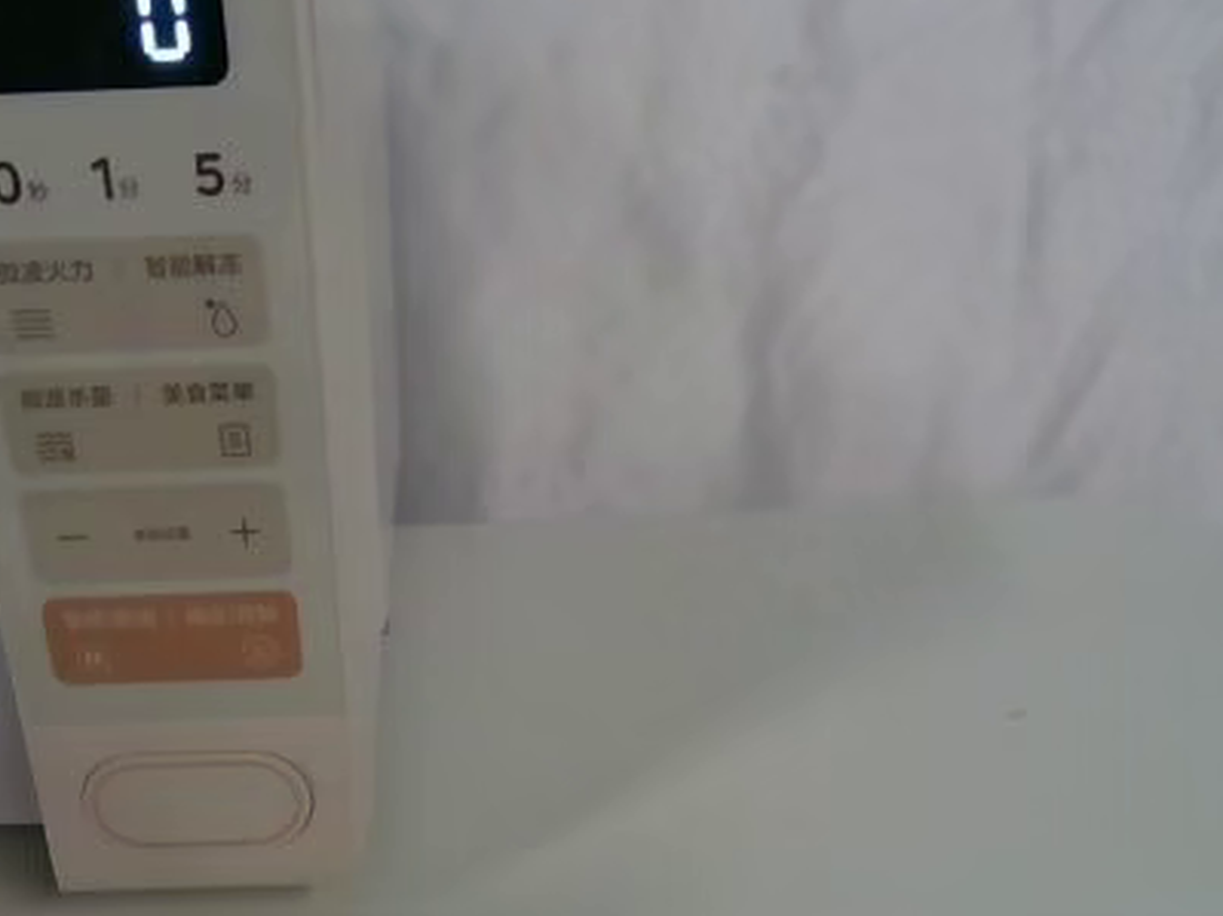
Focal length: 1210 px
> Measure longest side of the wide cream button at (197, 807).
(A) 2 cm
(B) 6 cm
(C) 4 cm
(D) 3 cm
B
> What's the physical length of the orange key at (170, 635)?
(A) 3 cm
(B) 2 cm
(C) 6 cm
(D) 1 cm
C
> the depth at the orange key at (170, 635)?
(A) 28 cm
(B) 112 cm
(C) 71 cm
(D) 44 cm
A
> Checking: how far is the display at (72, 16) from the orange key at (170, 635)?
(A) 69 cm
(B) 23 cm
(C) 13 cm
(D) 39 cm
C
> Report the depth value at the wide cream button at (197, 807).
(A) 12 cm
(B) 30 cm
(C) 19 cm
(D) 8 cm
B
